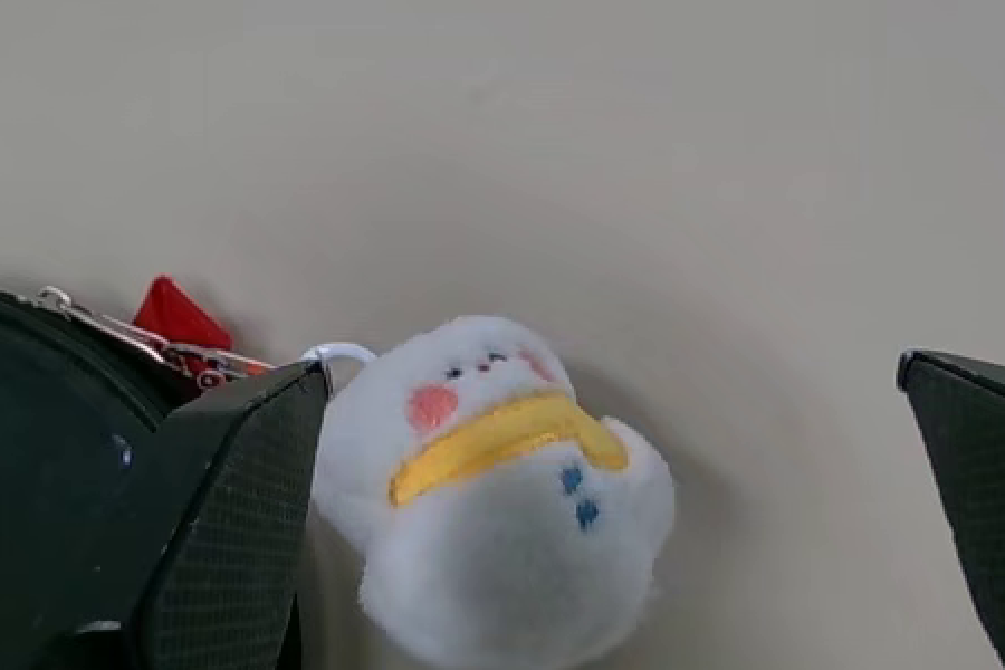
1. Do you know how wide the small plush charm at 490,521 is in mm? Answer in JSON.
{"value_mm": 63}
